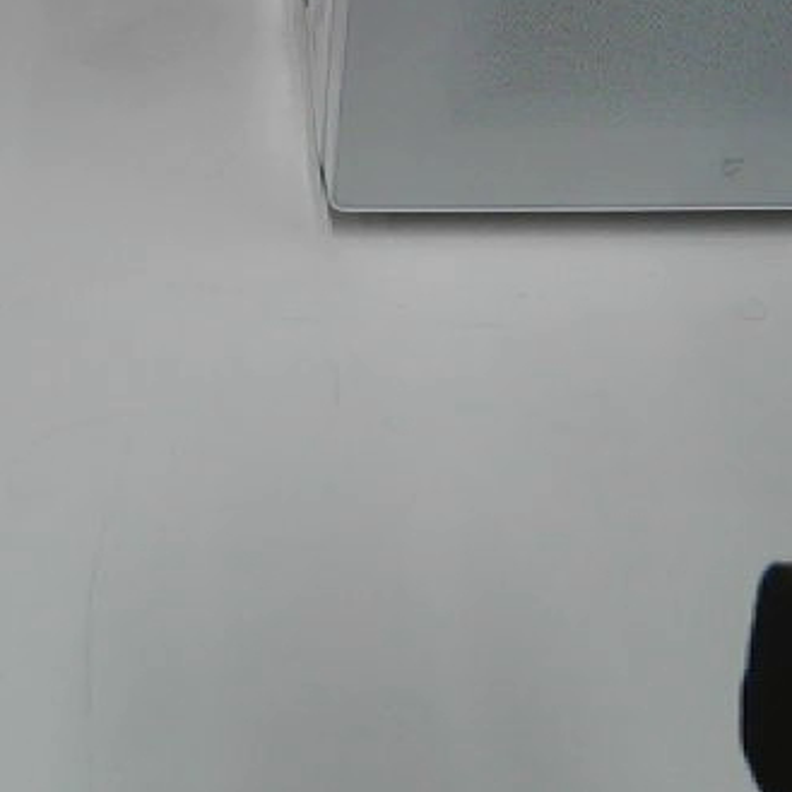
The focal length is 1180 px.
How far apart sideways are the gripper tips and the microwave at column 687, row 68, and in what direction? Looks like 16.2 centimetres to the right.
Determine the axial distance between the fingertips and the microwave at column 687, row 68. The microwave at column 687, row 68: 39.5 centimetres.
